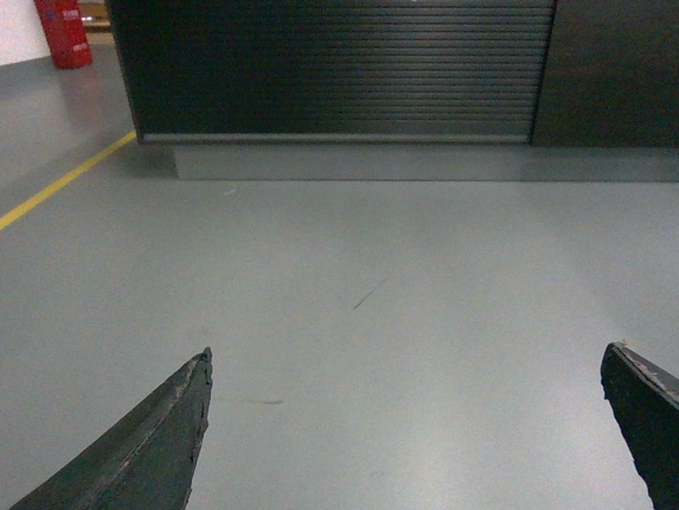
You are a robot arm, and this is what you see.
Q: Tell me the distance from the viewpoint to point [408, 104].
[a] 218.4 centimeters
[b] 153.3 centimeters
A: b
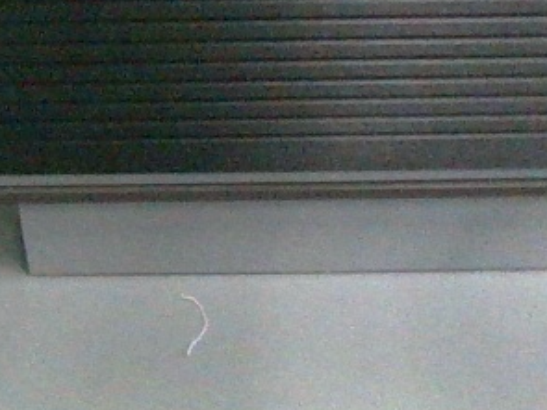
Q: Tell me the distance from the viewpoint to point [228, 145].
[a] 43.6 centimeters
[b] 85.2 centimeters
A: b
